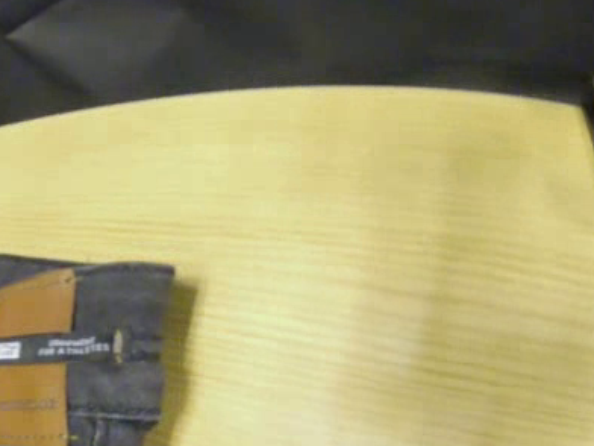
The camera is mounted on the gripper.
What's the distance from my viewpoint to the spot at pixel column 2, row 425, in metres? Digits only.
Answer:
0.14
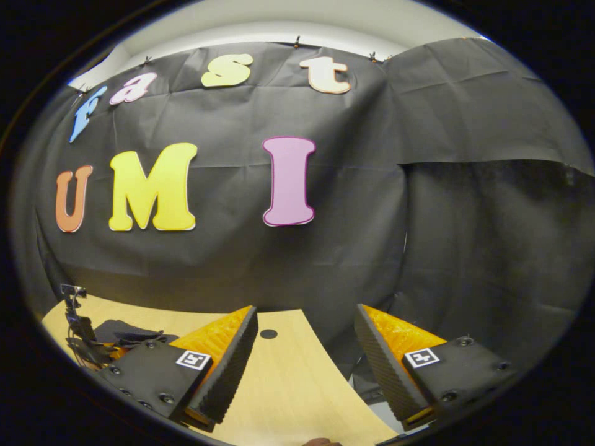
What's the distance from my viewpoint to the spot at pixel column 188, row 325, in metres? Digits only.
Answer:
0.52
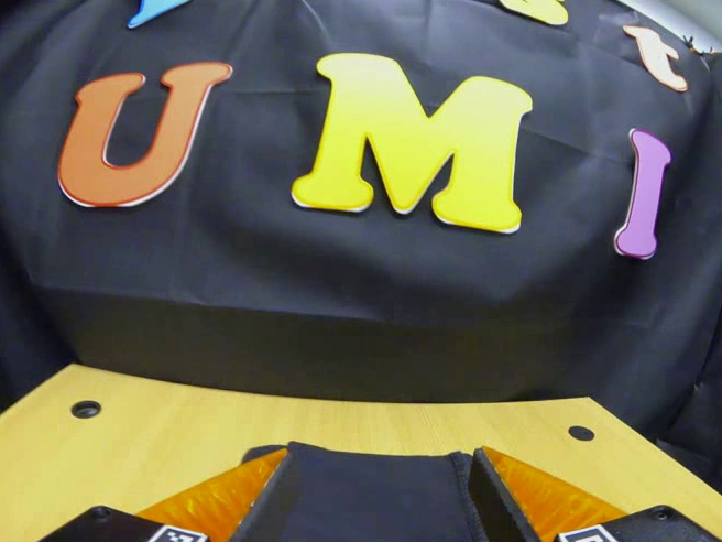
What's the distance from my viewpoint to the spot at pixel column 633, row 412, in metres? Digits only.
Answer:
0.67
